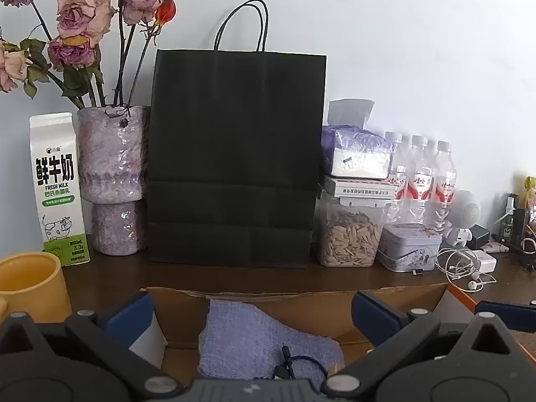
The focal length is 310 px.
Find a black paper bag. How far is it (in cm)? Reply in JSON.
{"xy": [238, 155], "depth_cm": 44.3}
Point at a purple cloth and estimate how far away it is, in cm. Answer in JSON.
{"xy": [246, 335], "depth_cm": 23.6}
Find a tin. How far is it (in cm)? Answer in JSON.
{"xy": [409, 246], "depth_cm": 46.8}
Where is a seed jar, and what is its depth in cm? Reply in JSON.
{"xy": [348, 235], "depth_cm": 47.3}
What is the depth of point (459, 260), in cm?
48.8
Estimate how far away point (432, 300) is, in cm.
30.1
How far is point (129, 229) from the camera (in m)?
0.479
